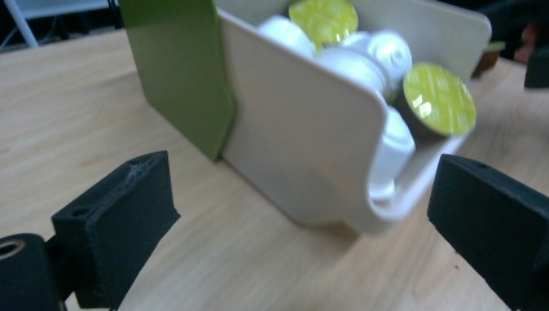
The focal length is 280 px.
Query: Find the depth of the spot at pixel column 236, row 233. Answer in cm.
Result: 18.0
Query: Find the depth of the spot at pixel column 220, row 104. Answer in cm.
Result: 17.0
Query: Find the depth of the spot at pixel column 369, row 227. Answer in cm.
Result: 13.5
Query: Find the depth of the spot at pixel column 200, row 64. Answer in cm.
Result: 16.6
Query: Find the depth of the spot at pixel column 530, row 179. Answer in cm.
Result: 23.3
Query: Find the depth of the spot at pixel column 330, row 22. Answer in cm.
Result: 20.8
